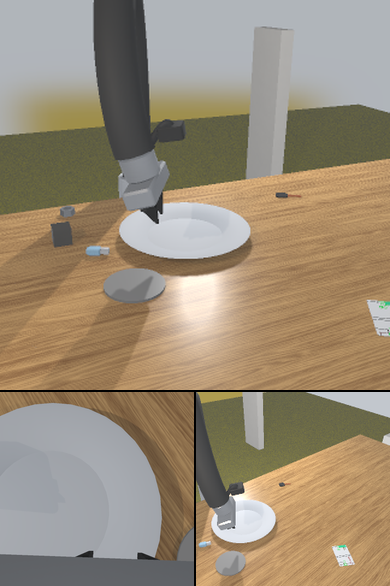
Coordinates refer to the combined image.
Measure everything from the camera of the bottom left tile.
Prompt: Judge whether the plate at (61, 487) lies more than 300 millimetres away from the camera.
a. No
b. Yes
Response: a

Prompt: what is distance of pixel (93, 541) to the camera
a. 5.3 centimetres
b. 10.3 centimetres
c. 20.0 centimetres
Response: c

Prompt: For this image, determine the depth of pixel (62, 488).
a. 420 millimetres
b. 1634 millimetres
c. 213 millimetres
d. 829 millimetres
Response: c

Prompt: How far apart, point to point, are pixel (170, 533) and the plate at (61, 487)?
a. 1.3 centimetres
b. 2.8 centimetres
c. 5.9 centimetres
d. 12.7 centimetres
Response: d

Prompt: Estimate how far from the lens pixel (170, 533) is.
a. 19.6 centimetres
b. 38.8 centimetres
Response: a

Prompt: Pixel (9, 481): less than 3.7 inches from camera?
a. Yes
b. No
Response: b

